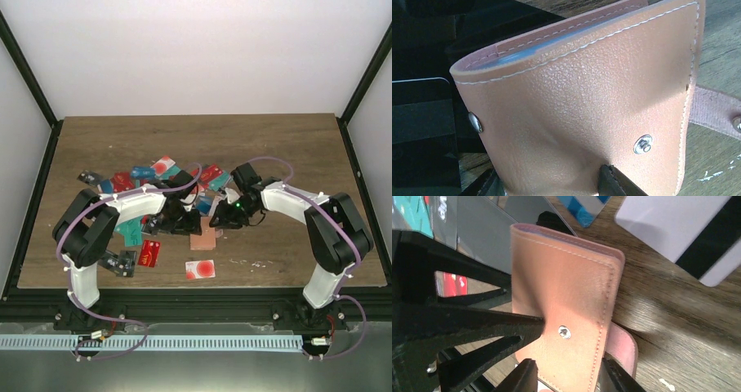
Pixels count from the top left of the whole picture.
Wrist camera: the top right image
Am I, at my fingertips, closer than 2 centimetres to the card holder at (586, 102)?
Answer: no
